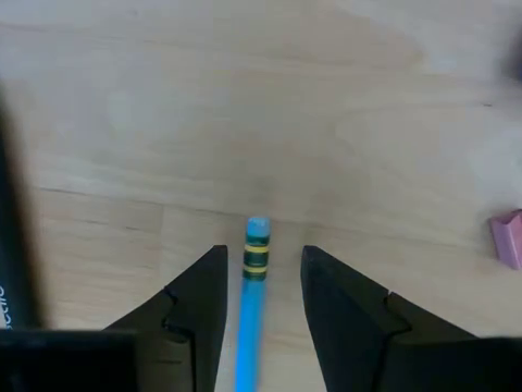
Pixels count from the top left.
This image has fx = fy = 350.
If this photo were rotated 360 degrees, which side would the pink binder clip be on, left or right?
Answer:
Right
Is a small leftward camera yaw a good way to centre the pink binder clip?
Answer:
No
